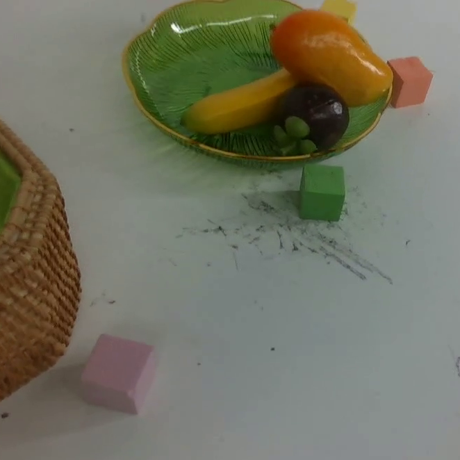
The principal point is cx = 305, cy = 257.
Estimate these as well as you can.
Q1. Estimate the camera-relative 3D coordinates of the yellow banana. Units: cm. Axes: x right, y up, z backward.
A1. (-5.9, 12.8, -53.8)

